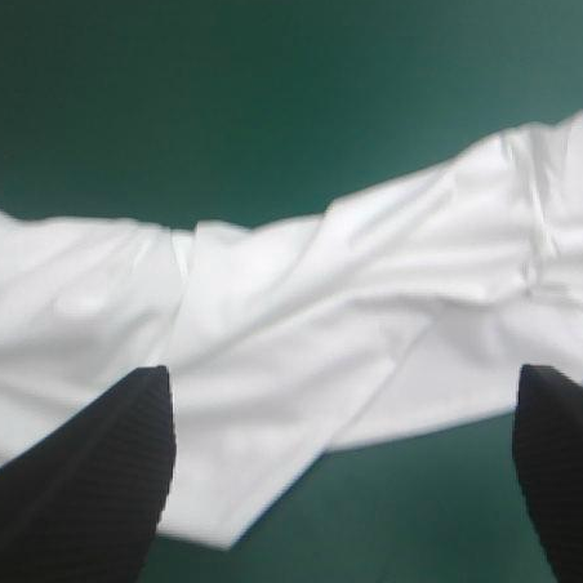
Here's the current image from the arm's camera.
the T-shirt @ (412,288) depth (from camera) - 0.341 m
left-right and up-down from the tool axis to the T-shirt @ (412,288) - right: 0.041 m; down: 0.070 m
